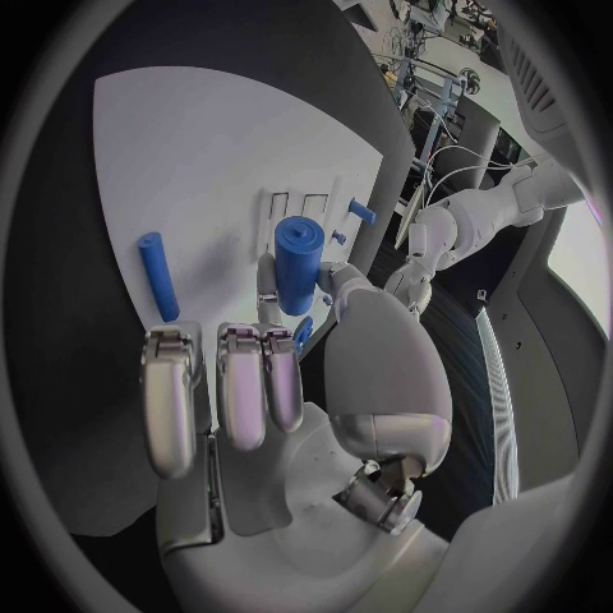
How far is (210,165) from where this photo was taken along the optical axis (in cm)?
8.6

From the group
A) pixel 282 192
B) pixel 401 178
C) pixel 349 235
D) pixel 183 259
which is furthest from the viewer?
pixel 401 178

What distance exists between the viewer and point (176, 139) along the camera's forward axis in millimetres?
62

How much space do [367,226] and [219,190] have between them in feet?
1.271

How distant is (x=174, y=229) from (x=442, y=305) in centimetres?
269.2

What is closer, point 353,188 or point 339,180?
point 339,180

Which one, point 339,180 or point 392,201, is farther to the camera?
point 392,201

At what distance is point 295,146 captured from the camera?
0.127 m

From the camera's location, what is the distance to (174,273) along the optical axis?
0.330 ft

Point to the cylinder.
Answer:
(295, 264)

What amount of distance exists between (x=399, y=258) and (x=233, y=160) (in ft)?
7.664

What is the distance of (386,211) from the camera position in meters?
0.492

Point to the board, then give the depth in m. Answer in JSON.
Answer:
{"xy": [193, 153], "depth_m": 0.074}

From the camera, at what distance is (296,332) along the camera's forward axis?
1.124 feet

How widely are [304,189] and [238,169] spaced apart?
0.081 meters

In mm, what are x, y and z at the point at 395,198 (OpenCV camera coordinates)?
(330, -302, 511)

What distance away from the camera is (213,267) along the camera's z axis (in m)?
0.128

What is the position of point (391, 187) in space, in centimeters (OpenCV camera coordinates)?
(26.0, -27.5, 41.6)

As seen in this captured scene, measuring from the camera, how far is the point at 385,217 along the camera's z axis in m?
0.512
